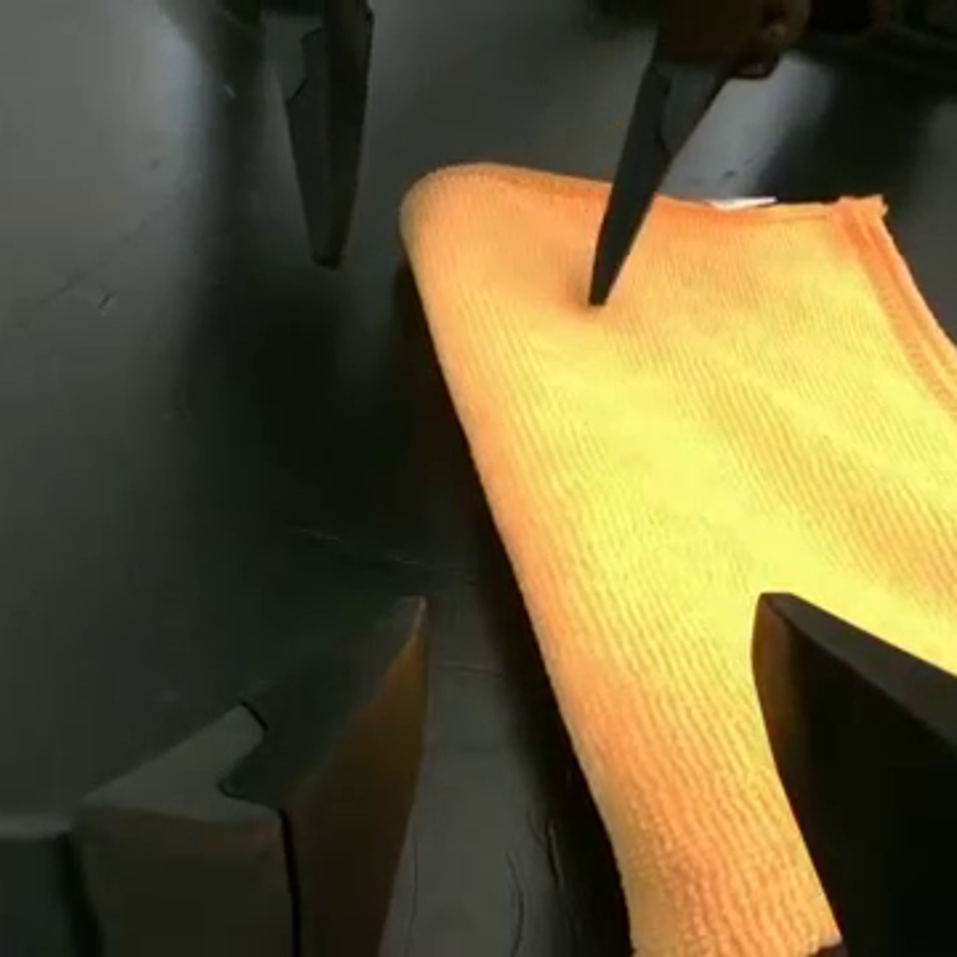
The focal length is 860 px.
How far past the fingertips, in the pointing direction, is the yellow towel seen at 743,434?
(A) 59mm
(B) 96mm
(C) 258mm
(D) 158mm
B
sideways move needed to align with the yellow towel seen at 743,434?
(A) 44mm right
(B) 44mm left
A
